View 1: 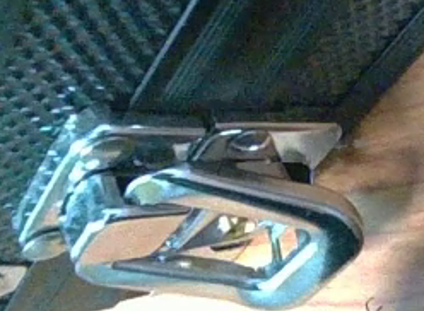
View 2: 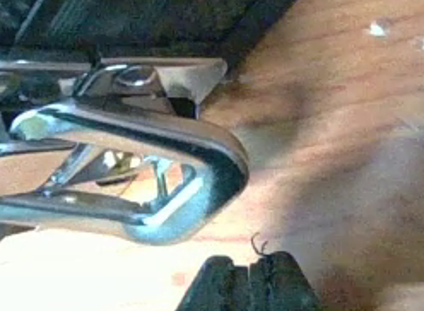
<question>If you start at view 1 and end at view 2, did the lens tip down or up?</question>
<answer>down</answer>
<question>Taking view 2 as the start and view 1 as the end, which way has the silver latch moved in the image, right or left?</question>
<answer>right</answer>
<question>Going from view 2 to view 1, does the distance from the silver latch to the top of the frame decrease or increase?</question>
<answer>increase</answer>
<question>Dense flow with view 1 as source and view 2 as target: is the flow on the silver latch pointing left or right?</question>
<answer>left</answer>
